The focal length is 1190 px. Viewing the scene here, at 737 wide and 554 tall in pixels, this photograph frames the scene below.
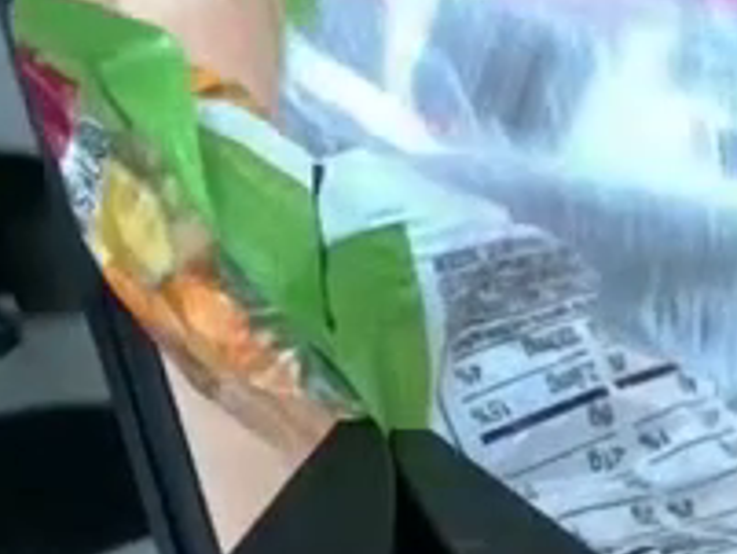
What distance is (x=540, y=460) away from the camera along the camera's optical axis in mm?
126

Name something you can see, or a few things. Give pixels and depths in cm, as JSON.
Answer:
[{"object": "green snack bag", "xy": [573, 159], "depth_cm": 21.4}]

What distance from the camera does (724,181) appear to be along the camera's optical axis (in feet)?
0.68

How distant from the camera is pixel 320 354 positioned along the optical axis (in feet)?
0.37

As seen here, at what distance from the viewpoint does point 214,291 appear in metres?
0.12

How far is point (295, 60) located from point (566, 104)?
0.06m

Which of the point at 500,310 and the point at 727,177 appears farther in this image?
the point at 727,177

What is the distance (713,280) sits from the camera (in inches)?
8.18

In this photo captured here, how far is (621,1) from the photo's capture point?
0.21 metres

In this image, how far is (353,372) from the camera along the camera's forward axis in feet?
0.37

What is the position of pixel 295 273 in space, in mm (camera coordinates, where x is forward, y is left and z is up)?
(117, 7, 0)

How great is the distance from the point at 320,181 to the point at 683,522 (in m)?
0.05

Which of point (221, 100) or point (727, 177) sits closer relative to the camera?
point (221, 100)

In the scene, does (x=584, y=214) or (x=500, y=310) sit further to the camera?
(x=584, y=214)

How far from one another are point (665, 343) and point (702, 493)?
0.08 m

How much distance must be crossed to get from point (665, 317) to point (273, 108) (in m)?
0.12

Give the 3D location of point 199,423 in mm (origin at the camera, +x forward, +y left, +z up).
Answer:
(310, 44, -38)

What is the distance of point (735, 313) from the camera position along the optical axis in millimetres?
208
